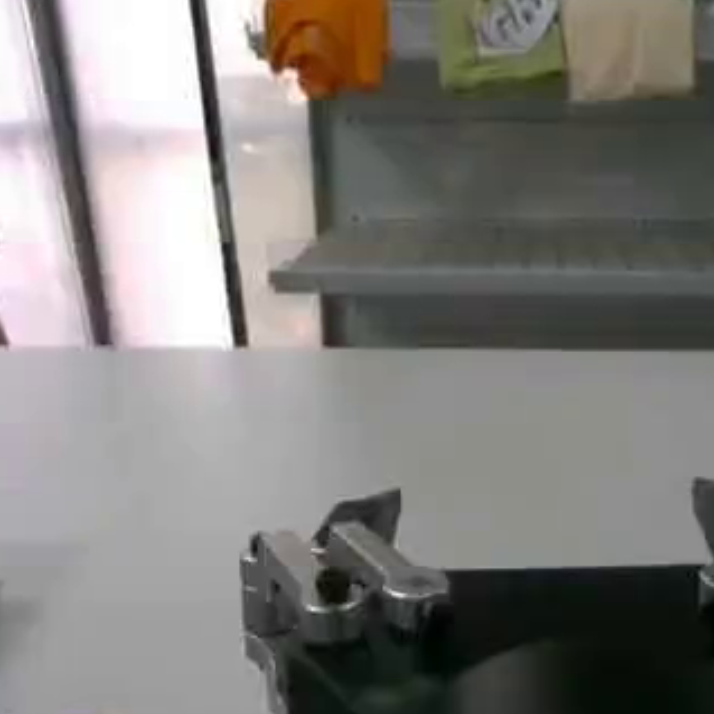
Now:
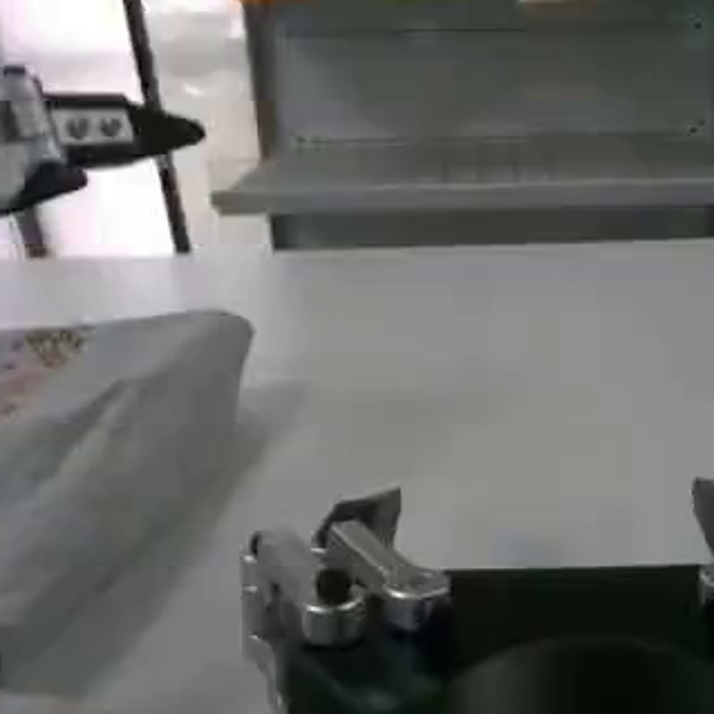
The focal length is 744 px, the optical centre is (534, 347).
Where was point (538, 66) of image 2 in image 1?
[586, 156]
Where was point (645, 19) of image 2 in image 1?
[691, 114]
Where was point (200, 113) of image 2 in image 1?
[262, 193]
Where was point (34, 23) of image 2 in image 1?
[116, 104]
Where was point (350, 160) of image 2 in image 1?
[401, 241]
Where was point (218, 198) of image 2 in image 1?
[274, 276]
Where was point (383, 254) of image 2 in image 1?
[431, 353]
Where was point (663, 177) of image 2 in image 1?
[706, 271]
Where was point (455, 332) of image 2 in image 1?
[499, 444]
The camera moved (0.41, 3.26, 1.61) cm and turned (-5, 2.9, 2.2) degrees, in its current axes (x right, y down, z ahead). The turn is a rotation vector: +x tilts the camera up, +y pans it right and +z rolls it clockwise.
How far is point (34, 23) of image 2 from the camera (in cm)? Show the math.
In image 1: (116, 104)
Lens distortion: too large to triangulate
Depth ≈ 162.2 cm
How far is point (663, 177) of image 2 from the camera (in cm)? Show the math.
In image 1: (706, 271)
Lens distortion: small
With the camera's turn undone = (706, 271) rotated by (5, -2.9, -2.2) degrees = (664, 200)
Shift in y = 200 - 177 = 23 px
Pixels from centre = 200 - 347 = -147 px
Depth = (focal length × move down - pixels from centre × move ahead) / shift = (744 × 3.26 - (-147) × 1.61) / 23 = (2425.44 - (-236.67)) / 23 = 2662.11 / 23 = 115.7 cm
